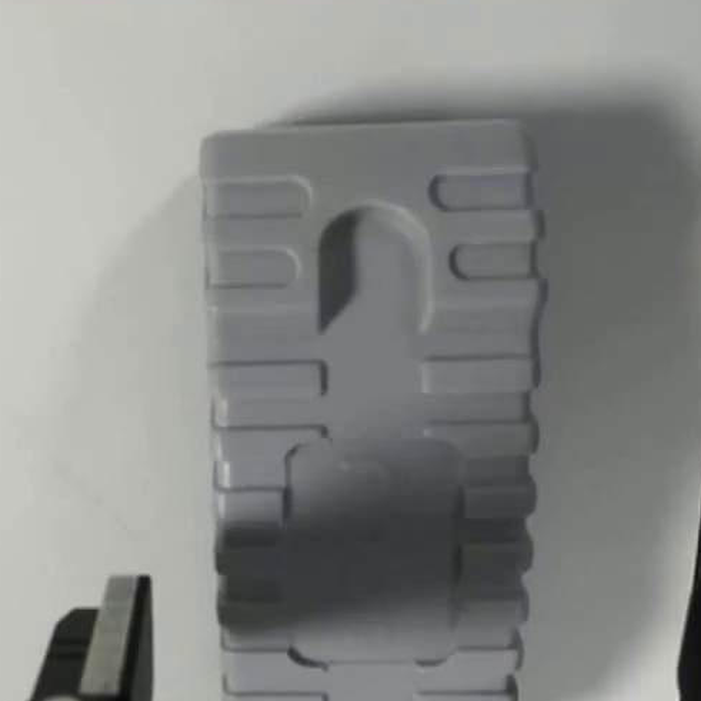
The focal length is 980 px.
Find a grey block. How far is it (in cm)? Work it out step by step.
Location: (371, 222)
Edge pixels: (214, 475), (527, 464)
Size in pixels = sqrt((527 - 214)^2 + (475 - 464)^2) = 313 px
Real size ≈ 5.0 cm
Depth = focal length * real size / size in pixels = 980 * 5.0 / 313 = 15.7 cm
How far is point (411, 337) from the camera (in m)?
0.153
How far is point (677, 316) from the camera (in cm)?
20.4
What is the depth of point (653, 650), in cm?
22.8
